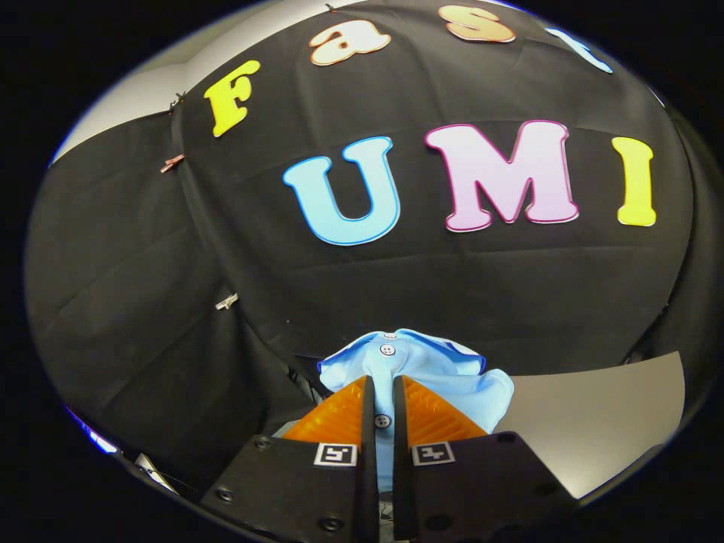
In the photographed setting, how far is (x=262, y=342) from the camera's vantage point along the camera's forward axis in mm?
1013

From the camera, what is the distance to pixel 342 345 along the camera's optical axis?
36.50 inches

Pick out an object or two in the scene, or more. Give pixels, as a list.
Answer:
- light blue buttoned shirt (416, 369)
- grey counter (598, 415)

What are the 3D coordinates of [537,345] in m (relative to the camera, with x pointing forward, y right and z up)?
(0.615, 0.558, -0.269)

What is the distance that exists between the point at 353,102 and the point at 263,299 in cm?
86.1

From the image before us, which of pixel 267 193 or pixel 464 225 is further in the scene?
pixel 267 193

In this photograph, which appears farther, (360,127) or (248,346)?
(248,346)

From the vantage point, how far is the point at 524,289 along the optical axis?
22.47 inches

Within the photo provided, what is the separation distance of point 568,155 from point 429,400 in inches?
25.66

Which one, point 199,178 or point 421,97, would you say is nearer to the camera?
point 421,97

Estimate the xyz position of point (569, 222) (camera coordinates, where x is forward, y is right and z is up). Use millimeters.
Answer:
(443, 506, 148)

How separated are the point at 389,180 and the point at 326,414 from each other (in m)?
0.595

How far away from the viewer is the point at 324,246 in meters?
0.741

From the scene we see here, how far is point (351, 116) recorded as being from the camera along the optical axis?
1.710 ft

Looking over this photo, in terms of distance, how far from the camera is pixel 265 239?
81.3cm

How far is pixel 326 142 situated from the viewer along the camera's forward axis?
1.903 ft

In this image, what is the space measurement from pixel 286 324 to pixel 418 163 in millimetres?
854

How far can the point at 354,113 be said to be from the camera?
51.4cm
